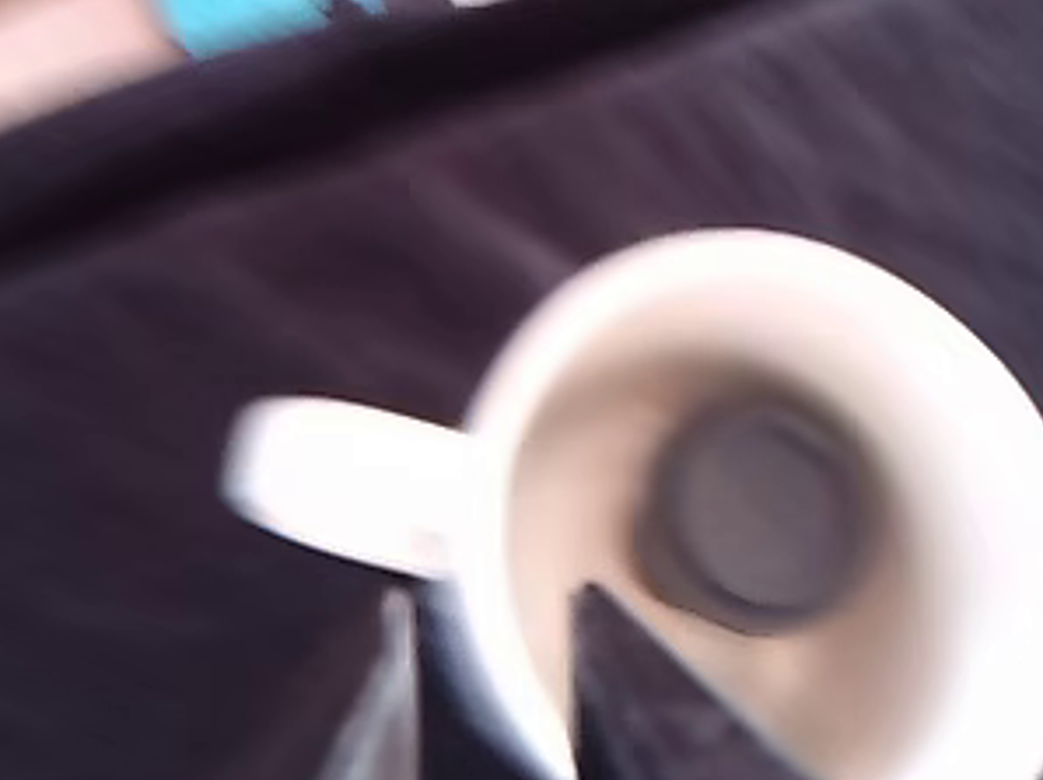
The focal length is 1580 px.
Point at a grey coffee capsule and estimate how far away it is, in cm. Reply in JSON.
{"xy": [757, 508], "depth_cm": 23.6}
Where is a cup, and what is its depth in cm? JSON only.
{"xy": [1030, 606], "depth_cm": 21.0}
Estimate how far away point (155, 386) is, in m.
0.28
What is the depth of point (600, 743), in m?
0.10
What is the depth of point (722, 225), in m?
0.30
